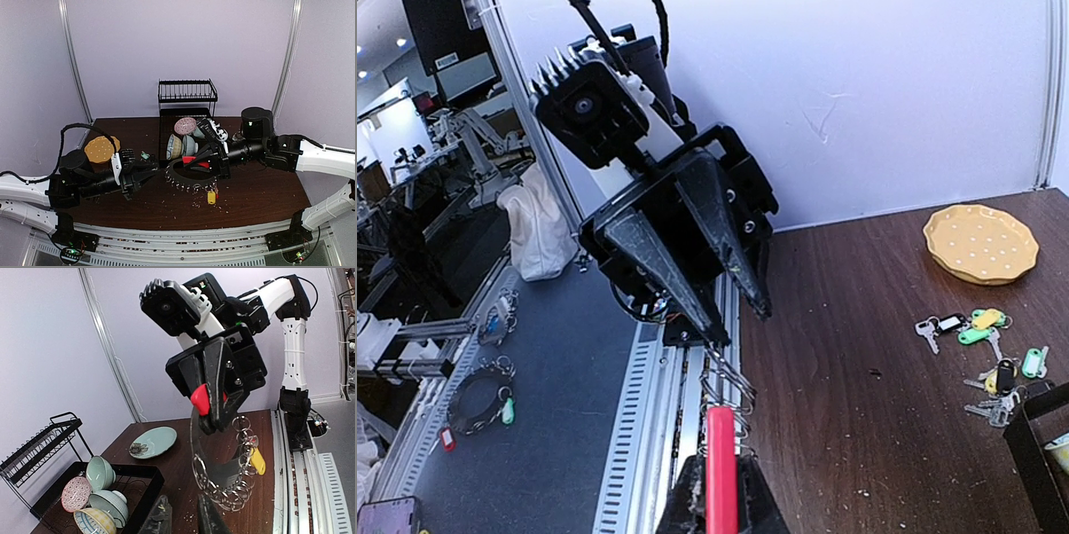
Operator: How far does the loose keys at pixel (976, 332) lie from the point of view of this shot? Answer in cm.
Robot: 41.1 cm.
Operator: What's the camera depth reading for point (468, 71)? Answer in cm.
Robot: 405.4 cm.
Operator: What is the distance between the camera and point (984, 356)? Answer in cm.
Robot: 38.6 cm.
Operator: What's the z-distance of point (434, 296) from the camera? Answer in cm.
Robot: 195.2 cm.
